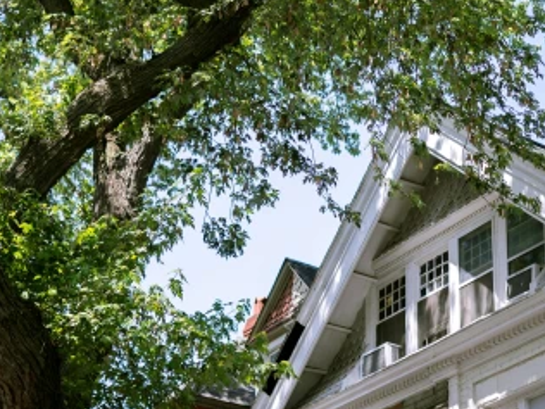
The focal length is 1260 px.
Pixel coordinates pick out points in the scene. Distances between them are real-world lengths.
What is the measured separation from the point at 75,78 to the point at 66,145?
5479 millimetres

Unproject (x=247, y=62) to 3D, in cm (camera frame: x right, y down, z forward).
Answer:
(-28, -157, 1393)

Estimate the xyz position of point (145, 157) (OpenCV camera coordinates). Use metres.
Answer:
(-1.45, -0.54, 14.41)

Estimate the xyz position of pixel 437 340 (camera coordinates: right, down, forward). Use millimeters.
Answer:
(2129, 1752, 16426)

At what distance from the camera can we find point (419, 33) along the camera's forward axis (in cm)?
1312

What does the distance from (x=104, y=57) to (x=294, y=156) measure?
2471 mm

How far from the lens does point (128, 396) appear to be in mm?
12434

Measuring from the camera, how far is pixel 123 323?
11.9 m

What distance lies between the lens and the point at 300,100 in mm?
14584

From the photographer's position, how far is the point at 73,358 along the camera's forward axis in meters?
11.5

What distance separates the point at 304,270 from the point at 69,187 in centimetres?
455

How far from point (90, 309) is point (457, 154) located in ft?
22.6

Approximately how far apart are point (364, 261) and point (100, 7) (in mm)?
6364

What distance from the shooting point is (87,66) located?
1428 centimetres

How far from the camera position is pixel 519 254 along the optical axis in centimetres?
1617

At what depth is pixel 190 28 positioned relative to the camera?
41.7 ft

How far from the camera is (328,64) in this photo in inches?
582

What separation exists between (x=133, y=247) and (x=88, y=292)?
1.29m

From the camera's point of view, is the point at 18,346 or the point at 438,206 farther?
the point at 438,206

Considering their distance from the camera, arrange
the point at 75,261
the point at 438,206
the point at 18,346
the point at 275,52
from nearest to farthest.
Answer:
1. the point at 18,346
2. the point at 75,261
3. the point at 275,52
4. the point at 438,206

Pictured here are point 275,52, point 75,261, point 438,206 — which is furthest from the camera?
point 438,206

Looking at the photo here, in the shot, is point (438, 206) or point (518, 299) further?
point (438, 206)

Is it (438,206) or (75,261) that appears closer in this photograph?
(75,261)
